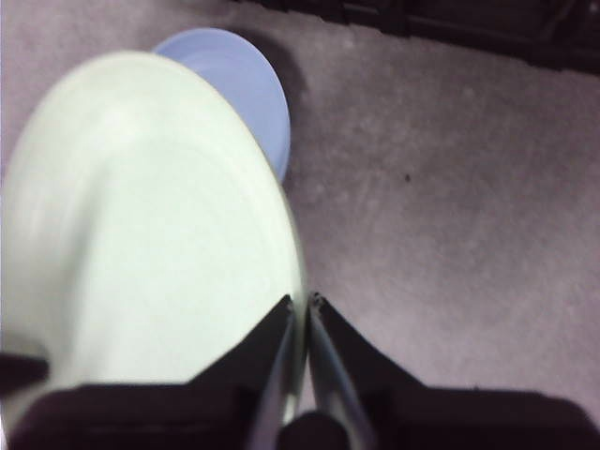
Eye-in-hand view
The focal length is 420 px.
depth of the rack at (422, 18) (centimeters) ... 31.7
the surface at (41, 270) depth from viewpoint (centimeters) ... 20.1
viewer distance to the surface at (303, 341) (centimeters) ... 12.2
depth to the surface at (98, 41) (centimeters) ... 47.6
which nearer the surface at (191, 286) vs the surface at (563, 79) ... surface at (191, 286)
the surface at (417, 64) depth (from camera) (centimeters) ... 33.8
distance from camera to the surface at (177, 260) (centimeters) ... 17.7
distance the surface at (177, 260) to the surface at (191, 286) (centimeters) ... 1.3
